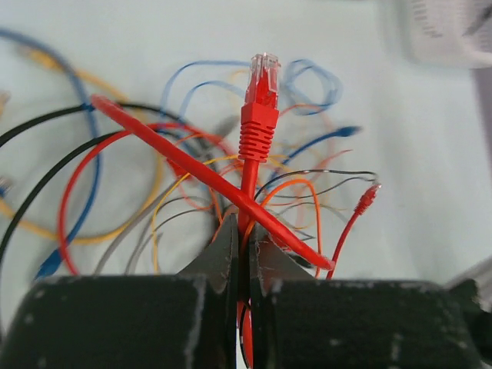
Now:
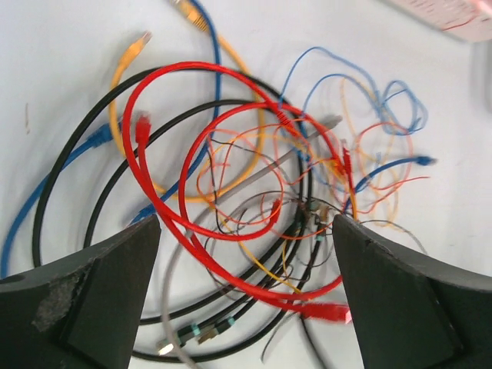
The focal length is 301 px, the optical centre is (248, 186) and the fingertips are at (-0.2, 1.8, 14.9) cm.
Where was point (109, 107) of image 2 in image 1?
out of view
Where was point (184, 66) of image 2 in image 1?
[47, 115]
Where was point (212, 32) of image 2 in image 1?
[72, 75]
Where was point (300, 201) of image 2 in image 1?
[214, 212]
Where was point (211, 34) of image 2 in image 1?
[71, 77]
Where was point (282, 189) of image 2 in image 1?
[192, 206]
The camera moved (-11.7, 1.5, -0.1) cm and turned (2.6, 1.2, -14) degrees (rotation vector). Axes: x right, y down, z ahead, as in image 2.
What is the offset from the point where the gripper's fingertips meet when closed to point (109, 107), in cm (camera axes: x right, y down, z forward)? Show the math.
Match in image 1: out of view, so can't triangulate
Estimated depth ≈ 26.6 cm
Right of the camera ≈ -12.4 cm
Down from the camera ≈ -7.1 cm
Offset = (right, down, depth) - fingertips = (-12.4, -7.1, 26.6) - (-0.2, 1.8, 14.9) = (-12.2, -8.9, 11.7) cm
Would the fingertips close on that exact spot? no
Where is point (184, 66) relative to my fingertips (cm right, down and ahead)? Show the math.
Match in image 1: (47, 115)
Lens distortion: small
Corrected for the turn = (47, 115) rotated by (-2.6, -1.2, 14) degrees = (62, 81)
Shift in x = 62 - 184 = -122 px
Pixels from centre = 62 - 248 = -186 px
Depth = (focal length × move right - pixels from centre × move ahead) / shift = (301 × (-11.7) - (-186) × (-0.1)) / (-122) = (-3521.7 - 18.6) / (-122) = -3540.3 / (-122) = 29.0 cm
Right of the camera ≈ -6.3 cm
Down from the camera ≈ -11.7 cm
Offset = (right, down, depth) - fingertips = (-6.3, -11.7, 29.0) - (-0.2, 1.8, 14.9) = (-6.1, -13.5, 14.1) cm
Would the fingertips close on that exact spot? no
